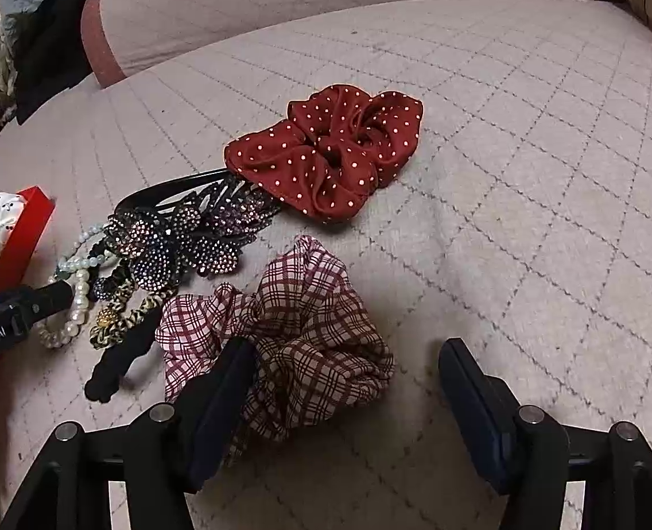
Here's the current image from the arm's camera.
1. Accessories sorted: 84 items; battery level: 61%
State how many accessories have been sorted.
84 items
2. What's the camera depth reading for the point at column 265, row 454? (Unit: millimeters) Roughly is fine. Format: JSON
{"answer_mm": 120}
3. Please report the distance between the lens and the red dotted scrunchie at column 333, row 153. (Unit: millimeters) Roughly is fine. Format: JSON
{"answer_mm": 140}
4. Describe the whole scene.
Several hair accessories, including fabric scrunchies, a sparkly beaded piece and pearl-like beads, lie on a pale quilted surface. Black gripper fingers reach in from the bottom of the view, and part of a red and white object shows at the left edge.
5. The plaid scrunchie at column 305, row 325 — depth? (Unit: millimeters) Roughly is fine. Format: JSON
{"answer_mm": 127}
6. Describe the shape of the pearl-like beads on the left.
The beads are small and round.
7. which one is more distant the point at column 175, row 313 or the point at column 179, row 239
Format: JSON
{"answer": "point at column 179, row 239"}
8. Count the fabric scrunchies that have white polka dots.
Just one
